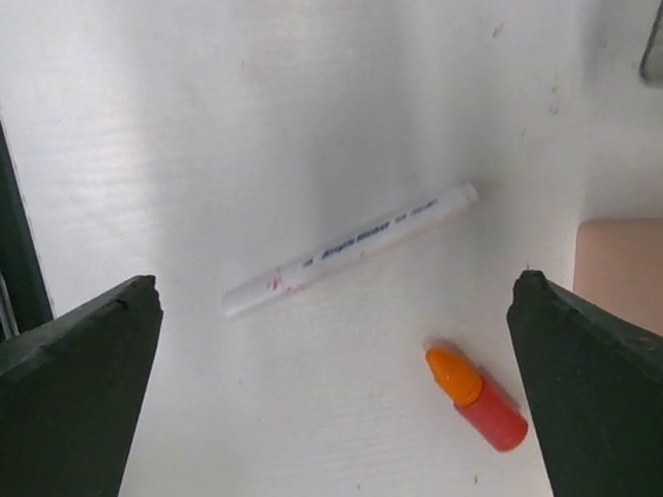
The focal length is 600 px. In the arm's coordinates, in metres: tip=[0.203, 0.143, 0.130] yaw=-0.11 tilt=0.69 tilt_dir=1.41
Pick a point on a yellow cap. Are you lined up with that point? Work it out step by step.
Yellow cap: at (453, 373)
Going straight down, the gripper lands at: (326, 209)
Gap right in the picture ≈ 0.056 m
Gap up in the picture ≈ -0.072 m
Picture right, in the arm's axes = (cos(yaw), sin(yaw)) = (cos(-0.11), sin(-0.11)) = (0.994, -0.110)
Picture up, in the arm's axes = (-sin(yaw), cos(yaw)) = (0.110, 0.994)
Move = gap right · picture right + gap up · picture up = 0.056 · (0.994, -0.110) + (-0.072) · (0.110, 0.994) = (0.048, -0.078) m
Target = tip + move = (0.203, 0.143) + (0.048, -0.078) = (0.251, 0.065) m
Distance to move = √(0.048² + (-0.078)²) = 0.092 m
Lined up (within 0.02 m)? 0.092 ≥ 0.02, so no
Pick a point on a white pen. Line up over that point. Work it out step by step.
White pen: at (401, 224)
Going straight down, the gripper lands at: (326, 209)
Gap right in the picture ≈ 0.032 m
Gap up in the picture ≈ -0.006 m
Picture right, in the arm's axes = (cos(yaw), sin(yaw)) = (cos(-0.11), sin(-0.11)) = (0.994, -0.110)
Picture up, in the arm's axes = (-sin(yaw), cos(yaw)) = (0.110, 0.994)
Move = gap right · picture right + gap up · picture up = 0.032 · (0.994, -0.110) + (-0.006) · (0.110, 0.994) = (0.031, -0.009) m
Target = tip + move = (0.203, 0.143) + (0.031, -0.009) = (0.234, 0.134) m
Distance to move = √(0.031² + (-0.009)²) = 0.032 m
Lined up to begin with (within 0.02 m)? 0.032 ≥ 0.02, so no
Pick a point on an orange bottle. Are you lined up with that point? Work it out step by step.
Orange bottle: at (486, 410)
Going straight down, the gripper lands at: (326, 209)
Gap right in the picture ≈ 0.071 m
Gap up in the picture ≈ -0.089 m
Picture right, in the arm's axes = (cos(yaw), sin(yaw)) = (cos(-0.11), sin(-0.11)) = (0.994, -0.110)
Picture up, in the arm's axes = (-sin(yaw), cos(yaw)) = (0.110, 0.994)
Move = gap right · picture right + gap up · picture up = 0.071 · (0.994, -0.110) + (-0.089) · (0.110, 0.994) = (0.061, -0.096) m
Target = tip + move = (0.203, 0.143) + (0.061, -0.096) = (0.264, 0.047) m
Distance to move = √(0.061² + (-0.096)²) = 0.114 m
Lined up (within 0.02 m)? 0.114 ≥ 0.02, so no
